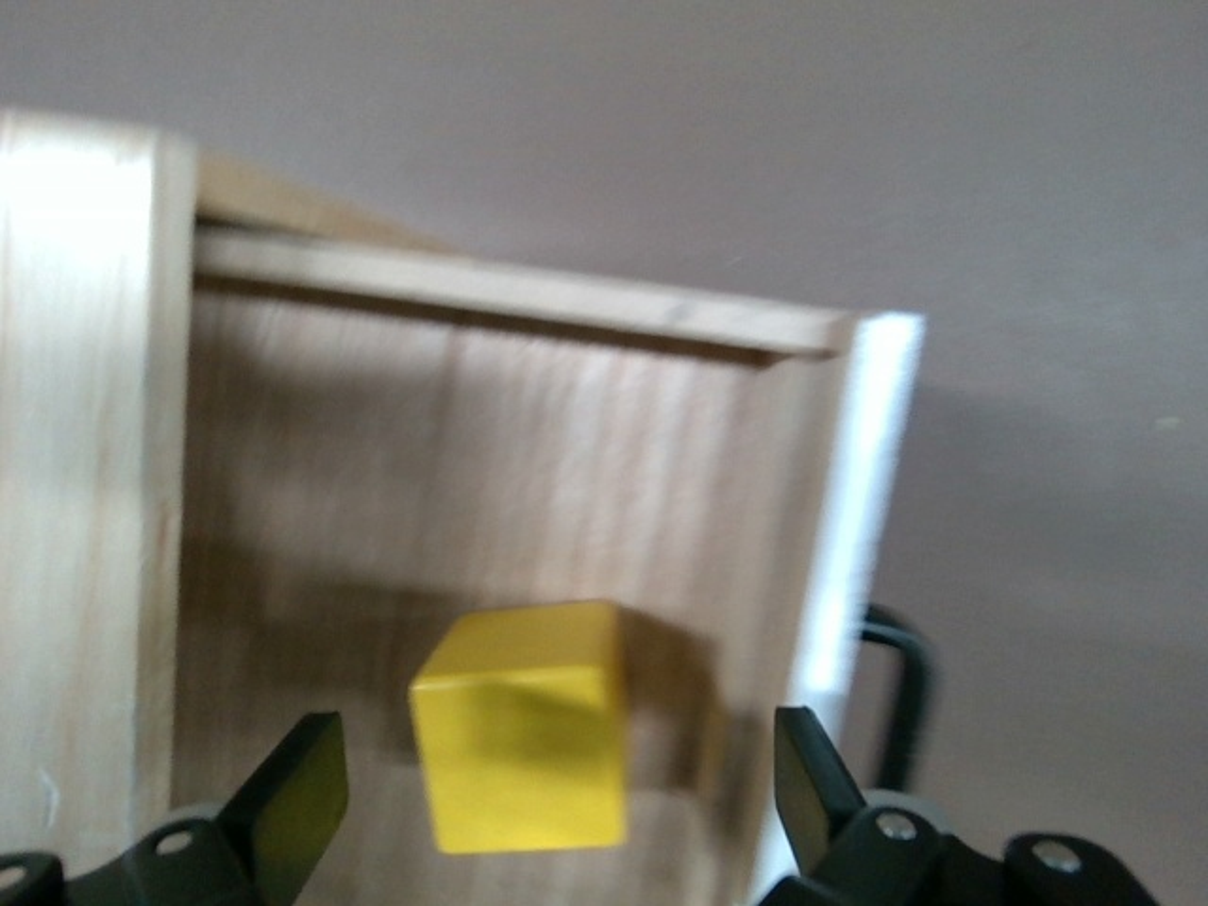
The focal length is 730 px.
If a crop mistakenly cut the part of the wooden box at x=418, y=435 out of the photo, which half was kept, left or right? Right
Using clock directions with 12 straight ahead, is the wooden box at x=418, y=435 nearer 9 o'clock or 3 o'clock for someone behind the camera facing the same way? 9 o'clock
